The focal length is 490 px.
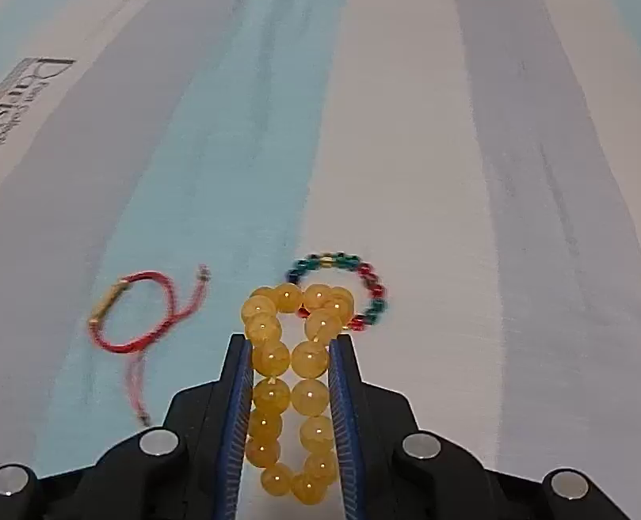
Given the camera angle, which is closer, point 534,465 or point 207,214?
point 534,465

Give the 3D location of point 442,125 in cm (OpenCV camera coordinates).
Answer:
(11.7, -12.6, 44.0)

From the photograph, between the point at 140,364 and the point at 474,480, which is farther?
the point at 140,364

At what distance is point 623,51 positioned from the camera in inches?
21.19

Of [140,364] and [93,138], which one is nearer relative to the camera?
[140,364]

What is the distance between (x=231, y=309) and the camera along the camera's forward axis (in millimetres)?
327

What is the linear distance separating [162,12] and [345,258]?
0.468 metres

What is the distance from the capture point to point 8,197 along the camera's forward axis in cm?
38.4

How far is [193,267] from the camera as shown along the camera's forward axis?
0.346 m

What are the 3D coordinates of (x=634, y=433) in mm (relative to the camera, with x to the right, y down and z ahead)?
(218, 123, 271)

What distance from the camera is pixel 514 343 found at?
31.2cm

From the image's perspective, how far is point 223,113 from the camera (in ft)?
1.469

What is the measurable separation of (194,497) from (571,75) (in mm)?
593

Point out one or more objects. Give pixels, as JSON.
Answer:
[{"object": "yellow bead bracelet", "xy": [292, 389]}]

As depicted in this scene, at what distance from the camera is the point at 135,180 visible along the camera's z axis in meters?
0.396

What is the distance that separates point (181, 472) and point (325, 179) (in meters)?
0.342

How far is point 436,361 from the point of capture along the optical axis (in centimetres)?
30.7

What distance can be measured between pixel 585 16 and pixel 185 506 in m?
0.775
